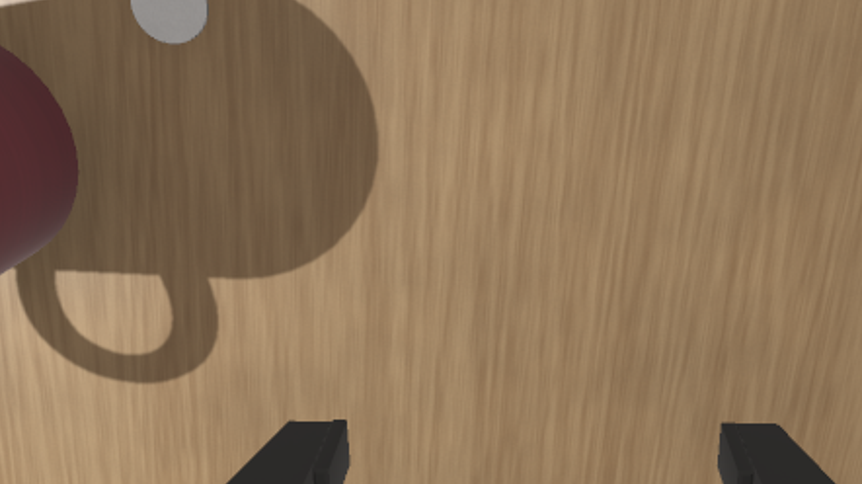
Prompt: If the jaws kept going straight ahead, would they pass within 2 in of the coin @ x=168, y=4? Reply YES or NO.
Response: NO

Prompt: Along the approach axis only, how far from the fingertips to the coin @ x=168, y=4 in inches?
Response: about 7.0 in

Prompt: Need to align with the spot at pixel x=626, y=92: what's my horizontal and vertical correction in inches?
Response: right 1.1 in, then up 0.9 in

